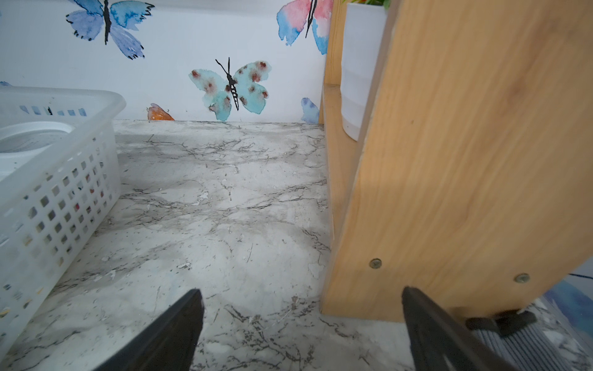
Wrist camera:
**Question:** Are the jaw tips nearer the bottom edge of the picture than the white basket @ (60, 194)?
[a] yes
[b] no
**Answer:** a

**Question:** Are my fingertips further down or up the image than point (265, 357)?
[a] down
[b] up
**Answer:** b

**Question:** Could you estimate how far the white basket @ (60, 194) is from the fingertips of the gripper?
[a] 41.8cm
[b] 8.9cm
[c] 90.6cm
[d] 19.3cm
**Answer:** d

